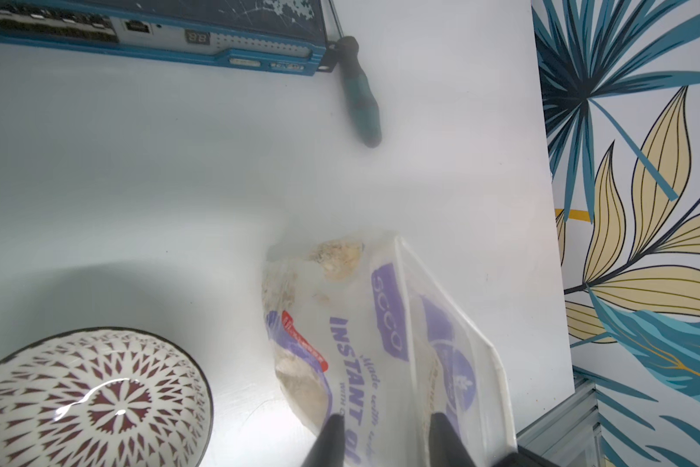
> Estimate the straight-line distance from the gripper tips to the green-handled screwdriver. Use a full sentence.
The gap from the gripper tips to the green-handled screwdriver is around 27.2 centimeters.
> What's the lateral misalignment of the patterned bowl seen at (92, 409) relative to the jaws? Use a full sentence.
To line the gripper up with the patterned bowl, it needs to move 19.6 centimeters left.
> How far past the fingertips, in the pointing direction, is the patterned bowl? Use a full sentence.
Projected onto the approach axis, the distance from the fingertips to the patterned bowl comes to 6.8 centimeters.
